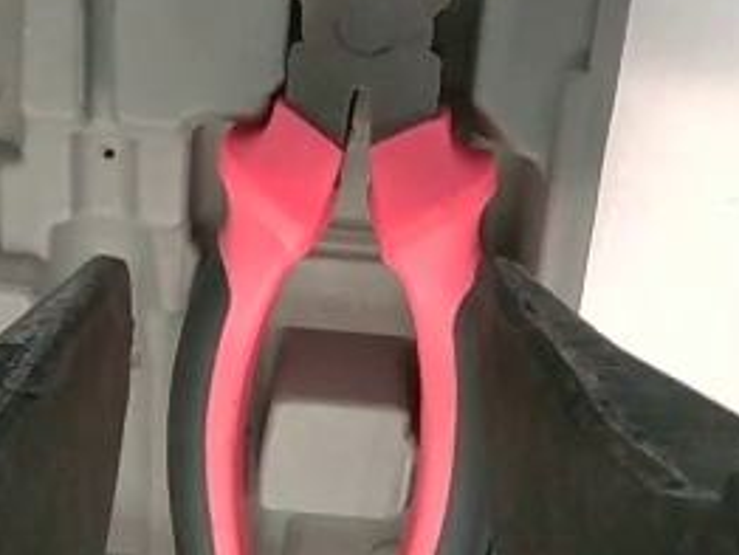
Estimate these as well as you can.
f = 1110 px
Please report how much more distance separates the camera from the point at <170, 547> than from the point at <156, 12>. Use a full sentence.
Relative to the point at <156, 12>, the point at <170, 547> is further back by 58 mm.
distance from camera to the point at <715, 178>? Use a full sentence.
The point at <715, 178> has a depth from the camera of 199 mm.
Which is farther from the spot the photo was taken from, the point at <176, 485> or the point at <108, 446>? Use a full sentence.
Of the point at <176, 485> and the point at <108, 446>, the more remote from the camera is the point at <176, 485>.
